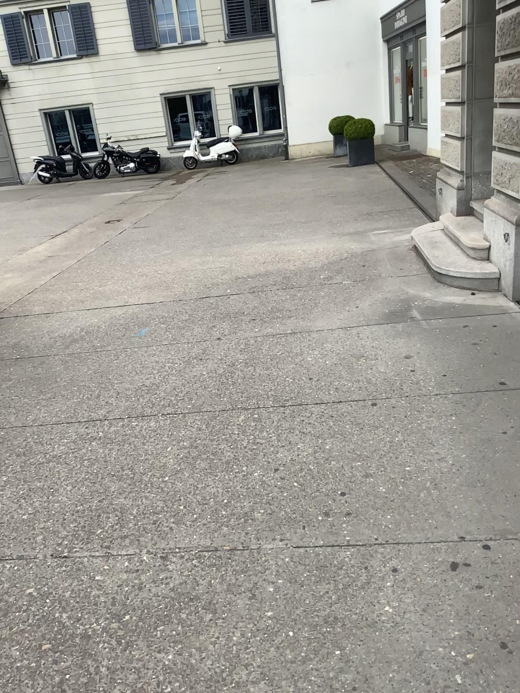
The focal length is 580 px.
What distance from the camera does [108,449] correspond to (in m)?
3.02

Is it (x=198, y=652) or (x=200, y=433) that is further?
(x=200, y=433)

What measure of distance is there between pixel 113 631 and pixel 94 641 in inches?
2.6

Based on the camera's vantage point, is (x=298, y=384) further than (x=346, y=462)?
Yes

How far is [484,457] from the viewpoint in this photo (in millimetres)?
2541

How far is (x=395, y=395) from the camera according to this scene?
3139 millimetres

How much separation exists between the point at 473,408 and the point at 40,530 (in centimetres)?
213

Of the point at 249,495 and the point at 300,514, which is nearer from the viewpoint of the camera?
the point at 300,514

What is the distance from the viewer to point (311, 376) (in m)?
3.50

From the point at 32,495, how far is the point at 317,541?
140cm

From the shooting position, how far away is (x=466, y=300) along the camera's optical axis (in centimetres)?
433

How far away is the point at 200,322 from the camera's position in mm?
4641

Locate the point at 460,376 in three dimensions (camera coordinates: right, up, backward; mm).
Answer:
(1133, -210, -3234)

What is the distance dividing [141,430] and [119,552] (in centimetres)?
94

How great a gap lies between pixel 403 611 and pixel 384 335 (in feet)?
7.45

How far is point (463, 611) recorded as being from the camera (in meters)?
1.82

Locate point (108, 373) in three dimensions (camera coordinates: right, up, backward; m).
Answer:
(-1.03, -0.24, -3.93)

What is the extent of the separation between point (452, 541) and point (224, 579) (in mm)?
840

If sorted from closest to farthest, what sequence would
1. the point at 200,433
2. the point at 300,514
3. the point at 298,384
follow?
1. the point at 300,514
2. the point at 200,433
3. the point at 298,384

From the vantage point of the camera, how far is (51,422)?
3.39m

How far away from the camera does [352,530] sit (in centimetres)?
223

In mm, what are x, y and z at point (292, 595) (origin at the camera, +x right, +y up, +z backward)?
(116, -881, -1975)

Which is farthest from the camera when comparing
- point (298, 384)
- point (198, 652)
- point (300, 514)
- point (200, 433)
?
point (298, 384)
